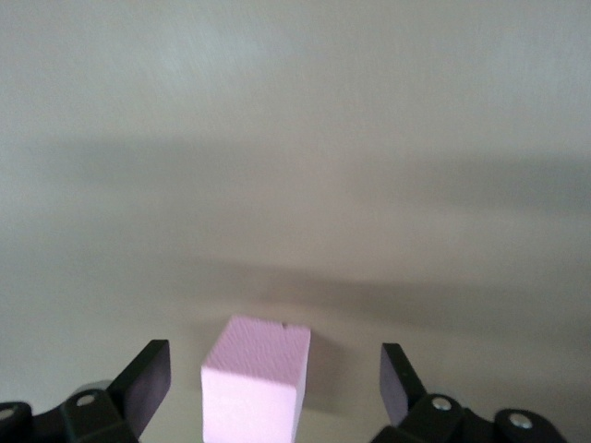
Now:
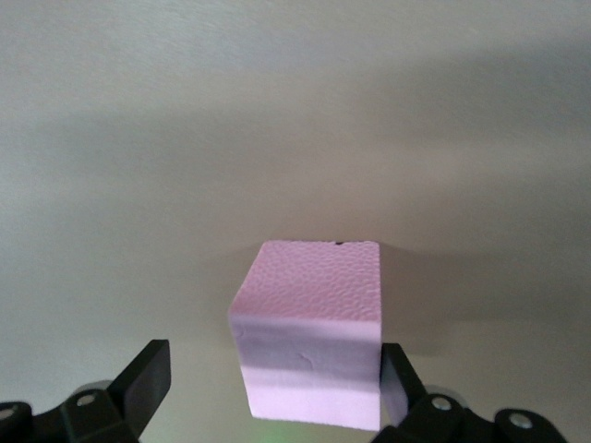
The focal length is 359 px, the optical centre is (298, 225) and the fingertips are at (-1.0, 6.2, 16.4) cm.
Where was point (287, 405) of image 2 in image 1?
[232, 437]
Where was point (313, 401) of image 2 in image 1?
[248, 436]
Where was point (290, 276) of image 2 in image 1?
[246, 346]
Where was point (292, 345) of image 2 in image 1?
[240, 396]
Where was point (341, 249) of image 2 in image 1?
[284, 330]
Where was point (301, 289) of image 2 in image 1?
[252, 357]
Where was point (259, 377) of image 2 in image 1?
[214, 415]
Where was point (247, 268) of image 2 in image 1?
[218, 333]
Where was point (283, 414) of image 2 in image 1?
out of view
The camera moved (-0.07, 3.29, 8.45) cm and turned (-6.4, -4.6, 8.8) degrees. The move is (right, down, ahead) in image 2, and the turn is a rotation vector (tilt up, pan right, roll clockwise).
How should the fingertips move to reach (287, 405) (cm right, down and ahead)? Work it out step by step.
Match in image 1: (232, 437)
Lens distortion: small, but there's too little parallax to triangulate reliably
Depth by eye ≈ 15.6 cm
Right of the camera = (x - centre x) × depth / focal length = (287 - 298) × 15.6 / 359 = -0.5 cm
Down from the camera = (y - centre y) × depth / focal length = (405 - 225) × 15.6 / 359 = 7.8 cm
From the fingertips = (right, down, depth) - fingertips = (-0.5, 7.8, 15.6) - (-1.0, 6.2, 16.4) = (0.5, 1.6, -0.8) cm
Is that point where the fingertips would close? maybe
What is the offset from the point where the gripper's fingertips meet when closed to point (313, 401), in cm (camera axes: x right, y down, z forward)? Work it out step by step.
Match in image 1: (248, 436)
Lens distortion: small, but there's too little parallax to triangulate reliably
Depth by eye ≈ 15.2 cm
Right of the camera = (x - centre x) × depth / focal length = (313 - 298) × 15.2 / 359 = 0.6 cm
Down from the camera = (y - centre y) × depth / focal length = (401 - 225) × 15.2 / 359 = 7.5 cm
From the fingertips = (right, down, depth) - fingertips = (0.6, 7.5, 15.2) - (-1.0, 6.2, 16.4) = (1.6, 1.3, -1.2) cm
Is that point where the fingertips would close? maybe
